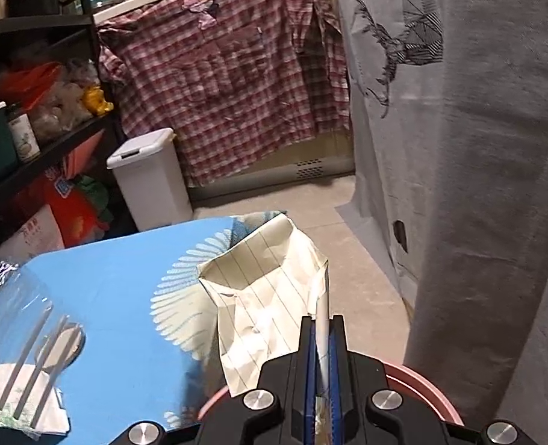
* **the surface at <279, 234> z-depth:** 161 mm
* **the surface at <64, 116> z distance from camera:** 1017 mm
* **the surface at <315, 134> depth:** 1219 mm
